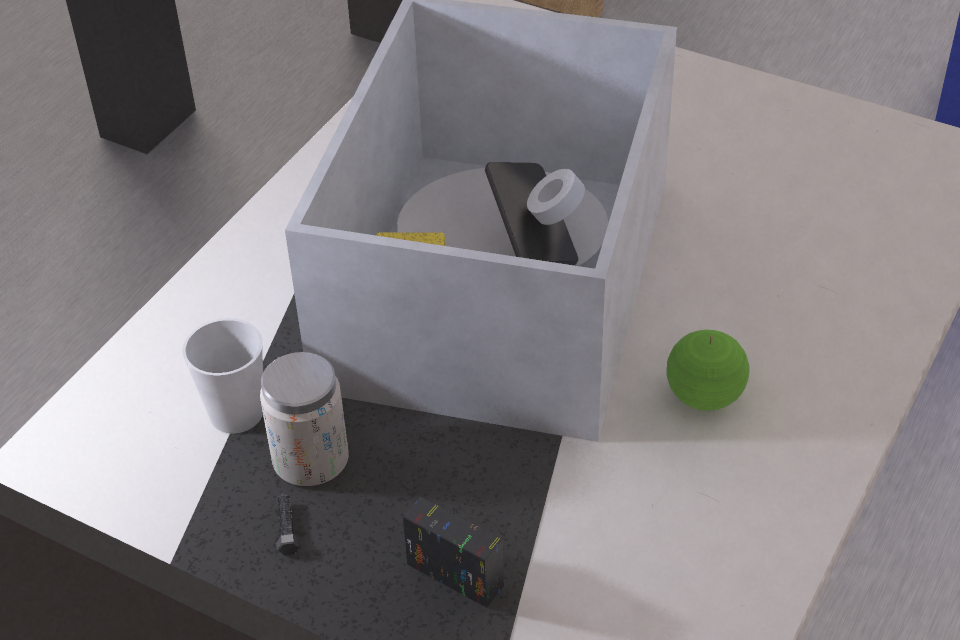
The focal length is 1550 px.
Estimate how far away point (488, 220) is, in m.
1.690
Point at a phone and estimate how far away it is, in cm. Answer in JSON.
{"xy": [521, 221], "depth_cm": 160.5}
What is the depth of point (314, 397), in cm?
141.5
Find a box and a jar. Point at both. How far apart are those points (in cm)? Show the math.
Box: pixel (454, 551), depth: about 135.9 cm
Jar: pixel (304, 419), depth: about 142.1 cm
Gap in the image plane: about 17.8 cm
Depth gap = 142.1 - 135.9 = 6.2 cm
Straight-line distance = sqrt(gap in the image plane^2 + depth gap^2) = sqrt(17.8^2 + 6.2^2) = 18.8 cm
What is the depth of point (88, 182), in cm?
313.2
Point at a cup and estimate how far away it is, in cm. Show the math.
Location: (231, 389)
Edges: (223, 319), (223, 431)
Apparent size = 431 - 319 = 112 px
Actual size: about 11.2 cm
Distance = focal length * actual size / apparent size = 1550 * 11.2 / 112 = 155.0 cm
